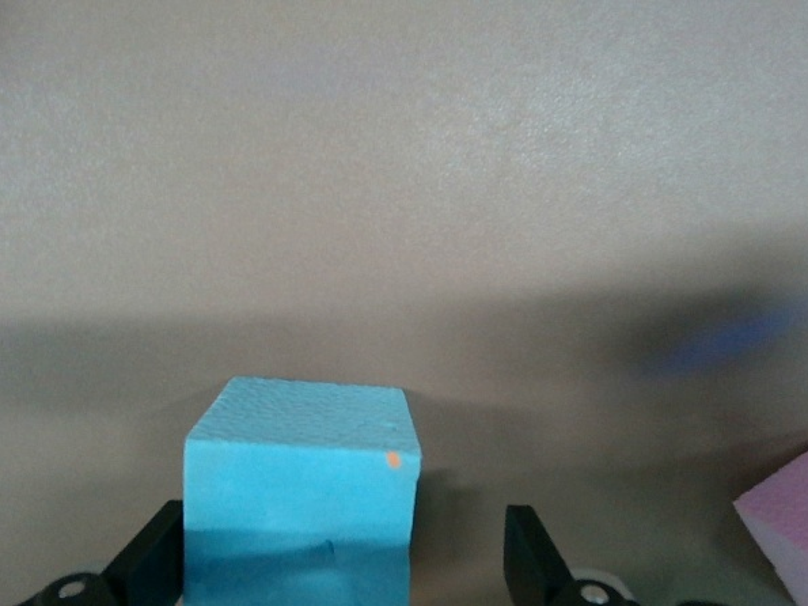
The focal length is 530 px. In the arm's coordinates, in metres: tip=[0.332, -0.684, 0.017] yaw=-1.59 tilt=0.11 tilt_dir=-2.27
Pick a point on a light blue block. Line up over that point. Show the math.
Light blue block: pixel (302, 515)
Spot straight below the gripper: (351, 531)
Offset right in the picture: about -0.011 m
Offset up in the picture: about 0.023 m
Picture right, in the arm's axes = (cos(yaw), sin(yaw)) = (cos(-1.59), sin(-1.59)) = (-0.019, -1.000)
Picture up, in the arm's axes = (-sin(yaw), cos(yaw)) = (1.000, -0.019)
Move = offset right * picture right + offset up * picture up = -0.011 * (-0.019, -1.000) + 0.023 * (1.000, -0.019) = (0.023, 0.011) m
New position = tip + move = (0.332, -0.684) + (0.023, 0.011) = (0.355, -0.673) m
Distance to move = sqrt(0.023^2 + 0.011^2) = 0.025 m
Lined up before moving (within 0.02 m)? 0.025 >= 0.02, so no
